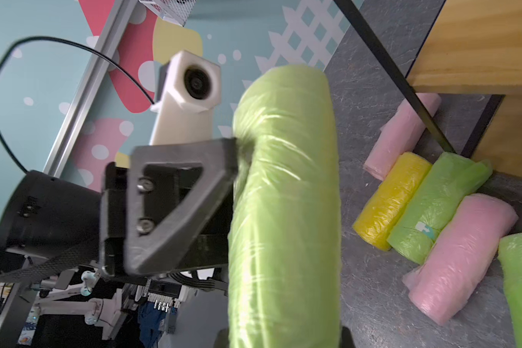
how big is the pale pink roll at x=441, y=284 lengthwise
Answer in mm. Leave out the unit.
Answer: 140
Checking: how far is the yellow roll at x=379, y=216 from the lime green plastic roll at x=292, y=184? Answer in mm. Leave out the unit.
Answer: 326
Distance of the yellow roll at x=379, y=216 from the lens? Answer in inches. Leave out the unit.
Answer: 14.7
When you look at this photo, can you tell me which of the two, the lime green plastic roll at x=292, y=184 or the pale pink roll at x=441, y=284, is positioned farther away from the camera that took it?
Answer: pale pink roll
